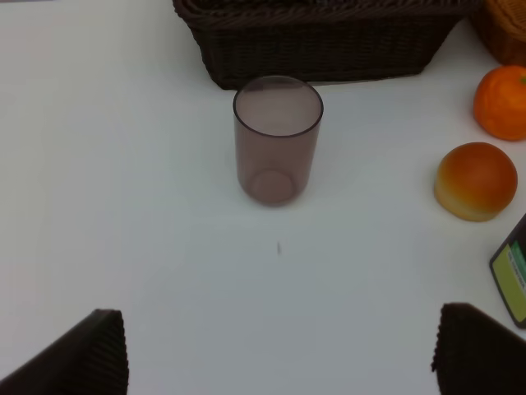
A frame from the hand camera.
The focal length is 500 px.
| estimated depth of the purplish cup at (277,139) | 35.2 centimetres. |
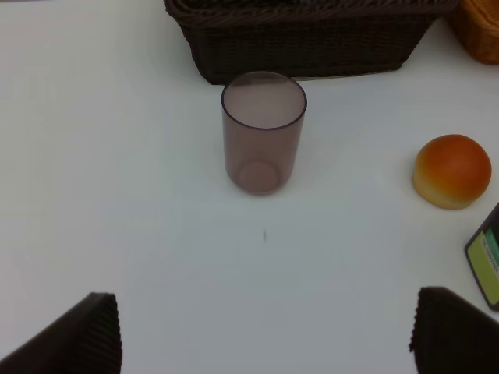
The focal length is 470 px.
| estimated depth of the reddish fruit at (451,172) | 40.4 centimetres. |
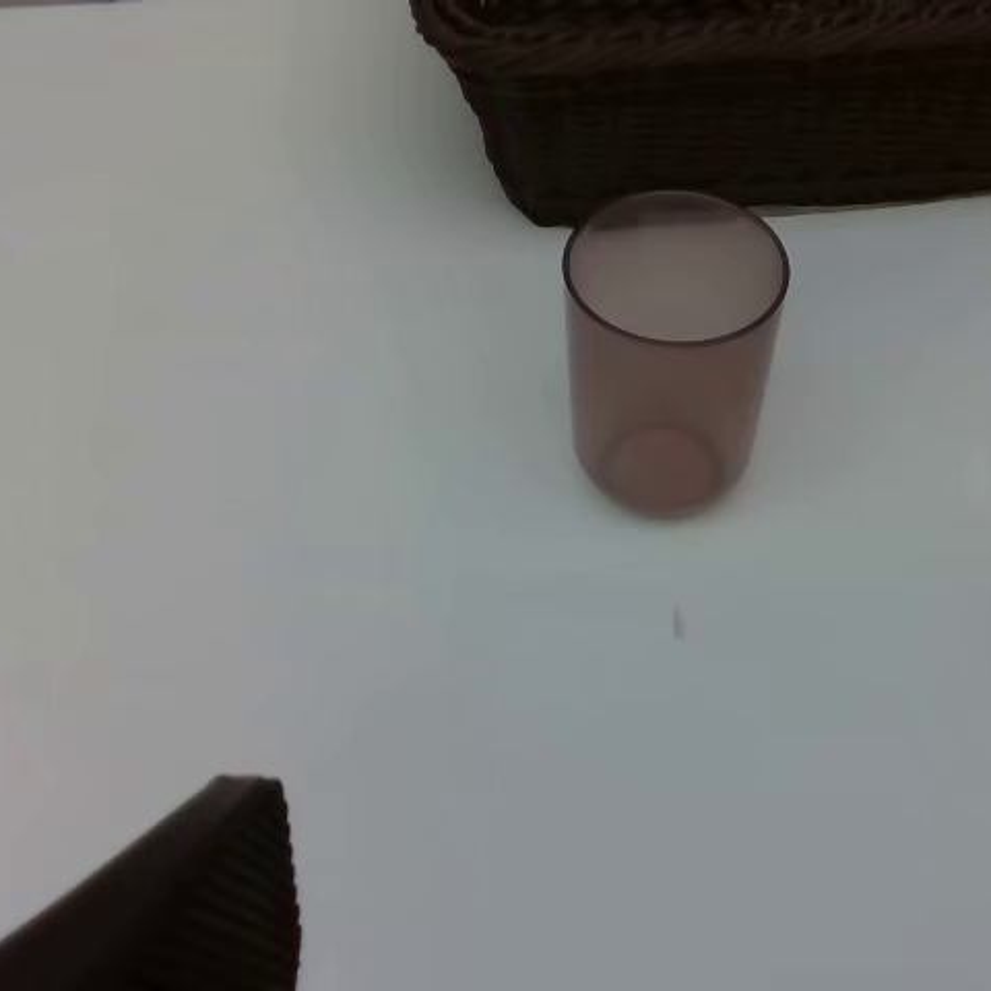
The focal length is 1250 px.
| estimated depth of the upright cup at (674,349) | 35.2 centimetres. |
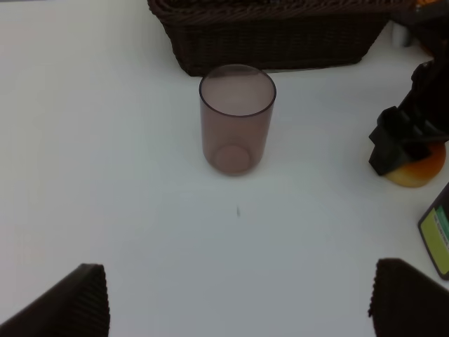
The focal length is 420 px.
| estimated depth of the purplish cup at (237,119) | 35.3 centimetres. |
